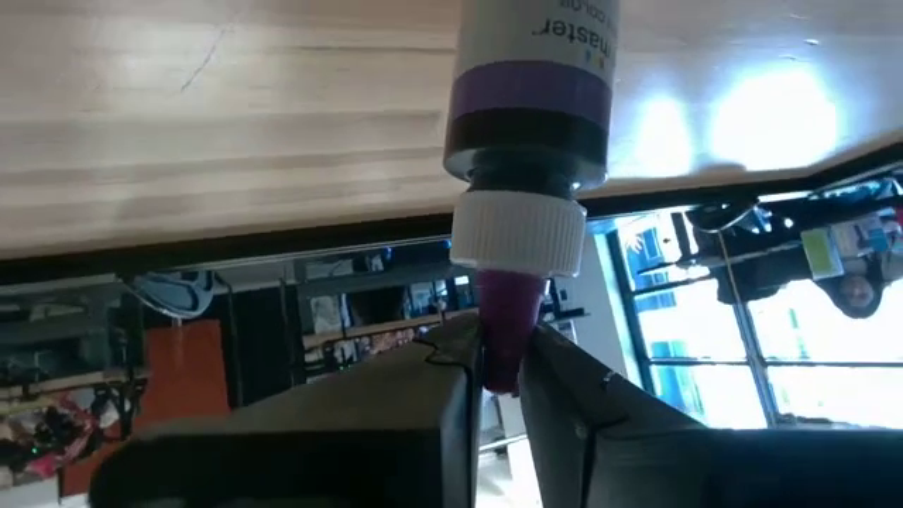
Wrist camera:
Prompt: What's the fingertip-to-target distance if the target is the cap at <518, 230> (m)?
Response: 0.032 metres.

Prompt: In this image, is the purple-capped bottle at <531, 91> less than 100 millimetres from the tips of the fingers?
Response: Yes.

